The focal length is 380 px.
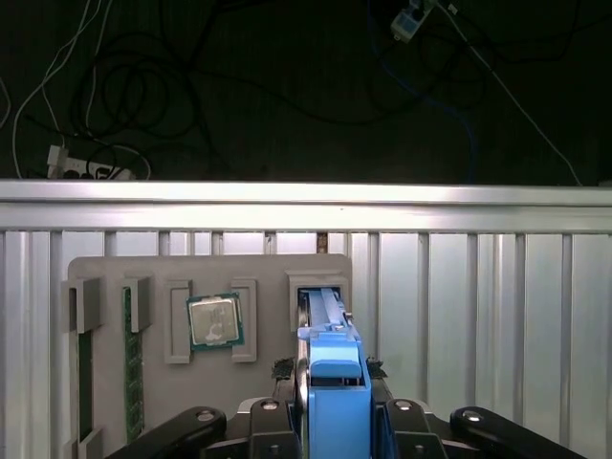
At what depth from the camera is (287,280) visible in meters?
0.282

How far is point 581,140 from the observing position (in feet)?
3.774

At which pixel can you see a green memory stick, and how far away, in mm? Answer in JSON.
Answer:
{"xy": [132, 363], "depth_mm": 259}

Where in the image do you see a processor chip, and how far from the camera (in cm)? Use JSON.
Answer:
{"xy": [215, 320], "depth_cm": 26.7}

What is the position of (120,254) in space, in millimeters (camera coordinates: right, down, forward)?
(-138, 15, 281)

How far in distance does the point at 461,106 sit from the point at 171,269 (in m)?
1.095

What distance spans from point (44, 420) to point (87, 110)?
3.298ft

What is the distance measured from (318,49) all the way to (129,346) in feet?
3.409

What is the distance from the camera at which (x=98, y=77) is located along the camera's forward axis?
3.440 feet

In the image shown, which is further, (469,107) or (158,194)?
(469,107)

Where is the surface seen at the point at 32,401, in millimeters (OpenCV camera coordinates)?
(-203, 124, 277)

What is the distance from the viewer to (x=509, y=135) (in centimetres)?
113.6

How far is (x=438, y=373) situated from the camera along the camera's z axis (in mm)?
299

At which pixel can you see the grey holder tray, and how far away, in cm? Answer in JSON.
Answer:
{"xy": [278, 273], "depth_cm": 28.3}

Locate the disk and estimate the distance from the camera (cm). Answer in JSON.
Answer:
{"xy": [325, 316], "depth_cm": 18.1}

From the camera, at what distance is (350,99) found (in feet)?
3.594

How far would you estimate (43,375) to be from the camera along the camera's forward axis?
277 millimetres

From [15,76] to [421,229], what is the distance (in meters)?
1.247

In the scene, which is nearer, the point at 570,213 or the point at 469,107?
the point at 570,213

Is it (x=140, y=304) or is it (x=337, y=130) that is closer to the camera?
(x=140, y=304)

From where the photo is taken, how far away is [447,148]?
1.123 metres
